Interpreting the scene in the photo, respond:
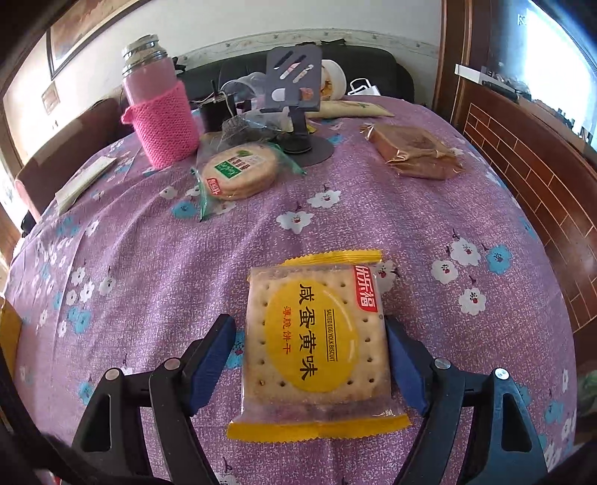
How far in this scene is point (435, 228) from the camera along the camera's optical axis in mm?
148

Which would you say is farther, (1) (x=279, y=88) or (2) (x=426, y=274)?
(1) (x=279, y=88)

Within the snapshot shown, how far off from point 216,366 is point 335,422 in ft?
0.183

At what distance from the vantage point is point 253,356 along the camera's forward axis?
0.093 m

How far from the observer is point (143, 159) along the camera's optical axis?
0.938 ft

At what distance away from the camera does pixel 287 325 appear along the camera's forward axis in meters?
0.099

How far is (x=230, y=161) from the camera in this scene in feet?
0.668

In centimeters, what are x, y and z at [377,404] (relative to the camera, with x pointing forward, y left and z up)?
(8.0, -3.1, -6.3)

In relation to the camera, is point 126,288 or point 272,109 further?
point 272,109

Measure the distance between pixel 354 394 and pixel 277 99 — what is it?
0.247 m

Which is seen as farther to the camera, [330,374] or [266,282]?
[266,282]

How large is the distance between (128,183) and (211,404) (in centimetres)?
28.3

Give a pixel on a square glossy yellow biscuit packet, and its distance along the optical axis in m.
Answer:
(317, 345), 0.093 m

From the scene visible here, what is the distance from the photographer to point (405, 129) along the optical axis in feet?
0.690

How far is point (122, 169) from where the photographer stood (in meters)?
0.285

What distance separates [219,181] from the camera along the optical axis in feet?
0.612

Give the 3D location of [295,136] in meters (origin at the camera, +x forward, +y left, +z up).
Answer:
(0.240, 0.011, 0.139)

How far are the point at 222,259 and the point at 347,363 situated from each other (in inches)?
4.16
